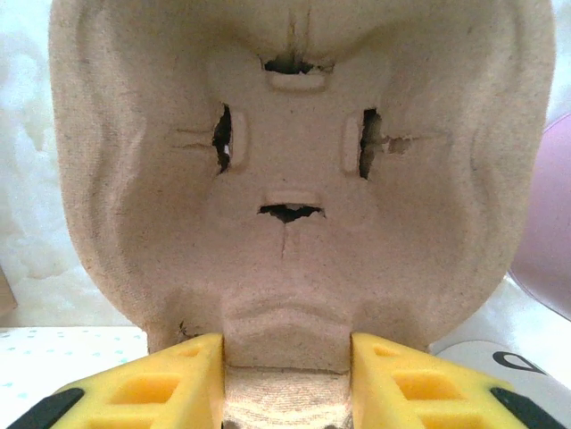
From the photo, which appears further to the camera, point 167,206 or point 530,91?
point 167,206

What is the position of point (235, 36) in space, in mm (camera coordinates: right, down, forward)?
(-14, -50, 97)

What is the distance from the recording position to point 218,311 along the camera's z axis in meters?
0.089

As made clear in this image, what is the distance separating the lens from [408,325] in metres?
0.088

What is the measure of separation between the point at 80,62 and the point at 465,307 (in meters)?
0.101

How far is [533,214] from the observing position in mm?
148

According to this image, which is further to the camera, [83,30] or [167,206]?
[167,206]

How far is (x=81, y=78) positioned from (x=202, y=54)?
35 millimetres

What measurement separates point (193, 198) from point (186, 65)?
3.5cm

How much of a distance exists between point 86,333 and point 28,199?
2.80 inches

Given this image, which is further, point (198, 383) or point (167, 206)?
point (167, 206)

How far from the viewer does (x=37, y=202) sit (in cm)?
16.7

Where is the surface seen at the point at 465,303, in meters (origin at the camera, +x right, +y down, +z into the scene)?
(0.043, 0.021, 0.084)

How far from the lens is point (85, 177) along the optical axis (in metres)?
0.075

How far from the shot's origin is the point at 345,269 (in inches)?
3.69

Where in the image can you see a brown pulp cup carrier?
(294, 179)

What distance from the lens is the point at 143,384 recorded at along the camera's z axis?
0.072 m

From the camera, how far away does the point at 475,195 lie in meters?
0.079
